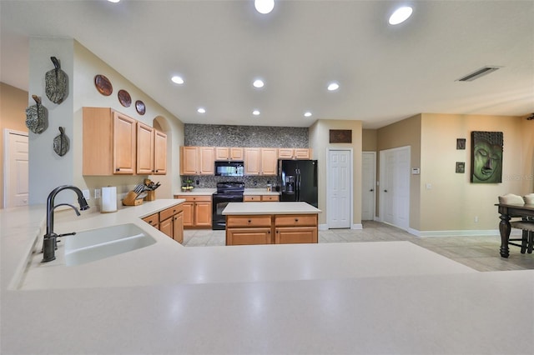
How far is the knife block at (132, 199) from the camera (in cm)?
274.4
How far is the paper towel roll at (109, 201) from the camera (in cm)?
223.8
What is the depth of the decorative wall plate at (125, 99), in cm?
272.3
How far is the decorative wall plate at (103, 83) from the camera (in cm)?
235.7
